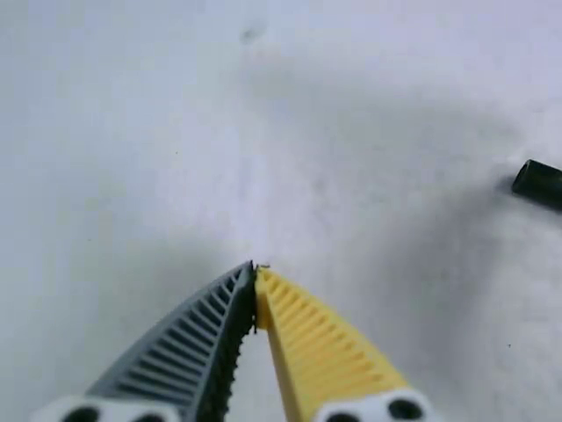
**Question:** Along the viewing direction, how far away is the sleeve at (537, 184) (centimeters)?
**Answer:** The camera is 18.2 cm from the sleeve at (537, 184).

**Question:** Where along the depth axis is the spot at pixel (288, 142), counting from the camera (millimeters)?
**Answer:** I'd say 212 mm.

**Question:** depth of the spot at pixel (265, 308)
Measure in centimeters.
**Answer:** I'd say 11.5 cm.

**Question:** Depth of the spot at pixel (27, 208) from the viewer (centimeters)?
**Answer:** About 20.8 cm.

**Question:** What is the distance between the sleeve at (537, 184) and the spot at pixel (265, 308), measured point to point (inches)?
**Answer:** Somewhere around 5.7 in.

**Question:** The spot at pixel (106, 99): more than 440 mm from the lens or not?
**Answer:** No.

